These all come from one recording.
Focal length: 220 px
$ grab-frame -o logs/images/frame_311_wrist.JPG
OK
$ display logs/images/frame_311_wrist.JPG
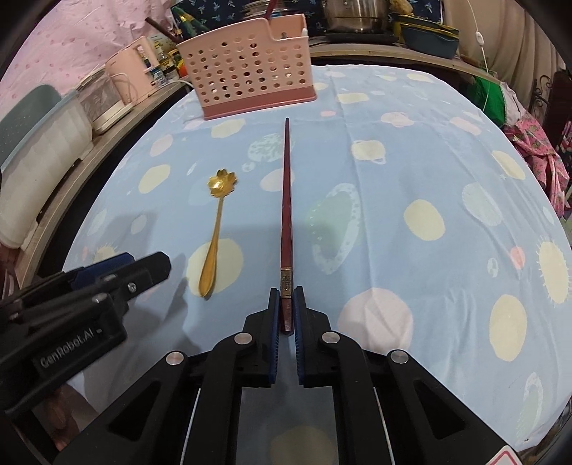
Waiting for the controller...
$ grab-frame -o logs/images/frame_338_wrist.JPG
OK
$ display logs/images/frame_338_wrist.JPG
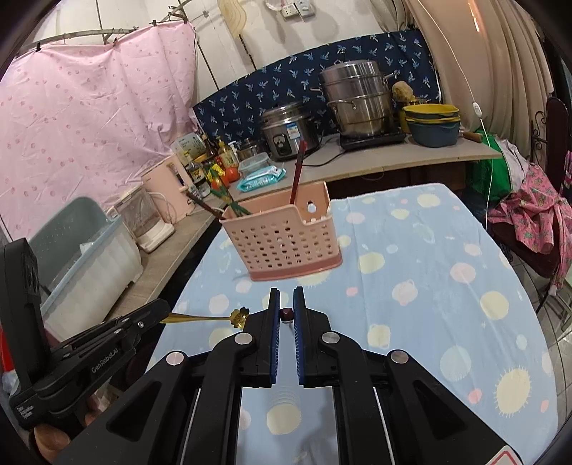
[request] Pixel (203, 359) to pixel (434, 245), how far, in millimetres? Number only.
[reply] 416
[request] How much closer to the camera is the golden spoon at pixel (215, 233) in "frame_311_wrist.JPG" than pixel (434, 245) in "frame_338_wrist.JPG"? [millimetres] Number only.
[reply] 179
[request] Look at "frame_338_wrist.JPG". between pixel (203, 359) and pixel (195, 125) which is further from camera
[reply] pixel (195, 125)
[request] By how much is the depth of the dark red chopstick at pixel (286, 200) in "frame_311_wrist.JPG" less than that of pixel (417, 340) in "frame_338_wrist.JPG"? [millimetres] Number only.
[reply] 68
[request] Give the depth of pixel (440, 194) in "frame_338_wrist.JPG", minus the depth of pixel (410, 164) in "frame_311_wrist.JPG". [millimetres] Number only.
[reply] 292
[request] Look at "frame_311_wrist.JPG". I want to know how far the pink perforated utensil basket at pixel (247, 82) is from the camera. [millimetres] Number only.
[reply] 262
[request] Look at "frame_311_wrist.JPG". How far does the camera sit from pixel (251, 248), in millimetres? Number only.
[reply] 154
